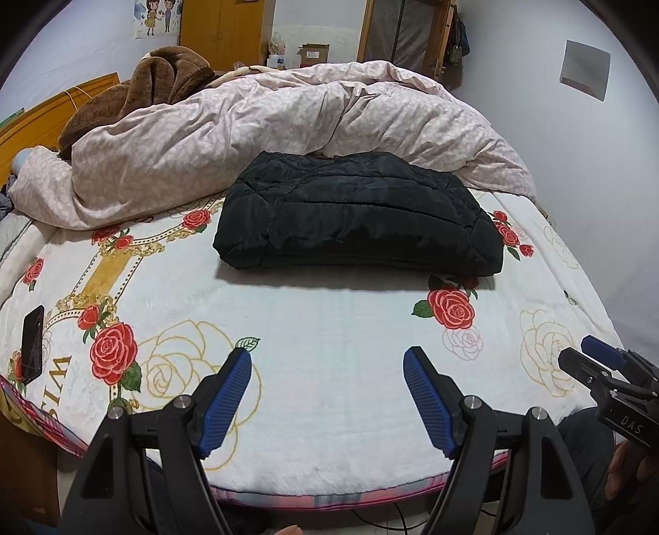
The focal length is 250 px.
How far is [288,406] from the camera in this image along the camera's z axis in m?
0.258

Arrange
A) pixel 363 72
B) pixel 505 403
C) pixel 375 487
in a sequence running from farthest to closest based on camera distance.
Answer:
1. pixel 363 72
2. pixel 505 403
3. pixel 375 487

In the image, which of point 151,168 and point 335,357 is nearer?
point 335,357

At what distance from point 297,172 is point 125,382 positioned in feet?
1.394

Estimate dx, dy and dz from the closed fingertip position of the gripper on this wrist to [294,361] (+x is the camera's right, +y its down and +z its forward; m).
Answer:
(-0.038, 0.062, 0.166)

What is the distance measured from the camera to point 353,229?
336 mm

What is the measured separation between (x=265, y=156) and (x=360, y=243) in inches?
11.09

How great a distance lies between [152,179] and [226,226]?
245mm

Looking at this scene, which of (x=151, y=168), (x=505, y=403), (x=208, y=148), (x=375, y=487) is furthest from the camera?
(x=208, y=148)

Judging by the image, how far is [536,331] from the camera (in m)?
0.348

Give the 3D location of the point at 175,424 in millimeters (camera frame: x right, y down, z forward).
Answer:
(-48, 46, 61)

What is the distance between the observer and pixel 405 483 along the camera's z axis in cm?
21.1

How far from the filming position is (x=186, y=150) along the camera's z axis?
15.93 inches

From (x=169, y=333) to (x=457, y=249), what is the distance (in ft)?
1.457

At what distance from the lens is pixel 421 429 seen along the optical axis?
0.827 feet

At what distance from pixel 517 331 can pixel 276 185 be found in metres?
0.489

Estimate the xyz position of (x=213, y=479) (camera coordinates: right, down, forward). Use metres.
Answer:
(-0.120, 0.211, 0.189)

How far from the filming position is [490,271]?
0.390 m

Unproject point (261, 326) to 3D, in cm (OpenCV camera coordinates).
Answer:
(-8.5, 5.8, 32.3)

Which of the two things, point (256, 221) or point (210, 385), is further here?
point (256, 221)

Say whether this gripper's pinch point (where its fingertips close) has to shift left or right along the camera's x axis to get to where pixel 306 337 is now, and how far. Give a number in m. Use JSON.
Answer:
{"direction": "left", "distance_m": 0.025}

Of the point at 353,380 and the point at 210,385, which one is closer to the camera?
the point at 210,385

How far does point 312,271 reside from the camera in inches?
15.60

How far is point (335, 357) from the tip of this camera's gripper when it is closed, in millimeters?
186

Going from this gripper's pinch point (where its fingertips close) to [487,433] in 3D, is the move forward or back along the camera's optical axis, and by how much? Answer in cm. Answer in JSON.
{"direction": "back", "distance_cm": 7.4}

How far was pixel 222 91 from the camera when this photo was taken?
44.6cm

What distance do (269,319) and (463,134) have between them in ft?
2.431
